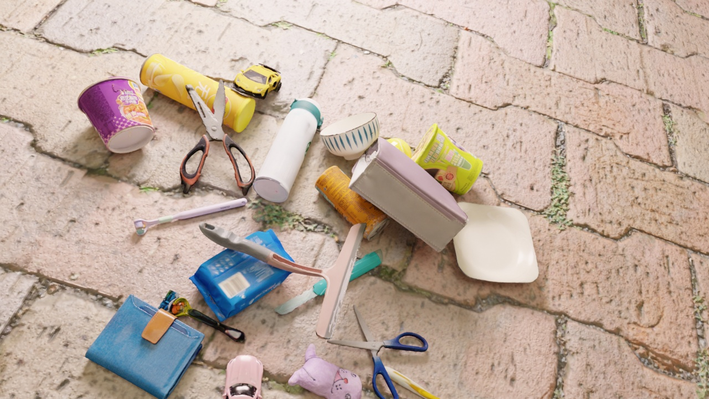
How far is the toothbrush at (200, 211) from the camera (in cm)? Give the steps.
Edges: (134, 228), (244, 205)
Real size across the line of sight ≈ 19.1 cm
Apparent size = sqrt((244 - 134)^2 + (228 - 205)^2) = 112 px
Focal length ≈ 510 px
Distance = focal length * real size / apparent size = 510 * 19.1 / 112 = 87.0 cm
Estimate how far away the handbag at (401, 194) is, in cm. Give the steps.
Edges: (359, 158), (460, 230)
Real size across the line of sight ≈ 22.0 cm
Apparent size = sqrt((460 - 359)^2 + (230 - 158)^2) = 124 px
Distance = focal length * real size / apparent size = 510 * 22.0 / 124 = 90.5 cm
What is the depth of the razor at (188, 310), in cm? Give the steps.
Edges: (164, 298), (245, 338)
Real size across the line of sight ≈ 13.7 cm
Apparent size = sqrt((245 - 164)^2 + (338 - 298)^2) = 90 px
Distance = focal length * real size / apparent size = 510 * 13.7 / 90 = 77.6 cm
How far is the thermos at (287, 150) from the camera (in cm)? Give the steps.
Edges: (312, 100), (265, 200)
Real size across the line of sight ≈ 20.9 cm
Apparent size = sqrt((312 - 265)^2 + (200 - 100)^2) = 110 px
Distance = focal length * real size / apparent size = 510 * 20.9 / 110 = 96.9 cm
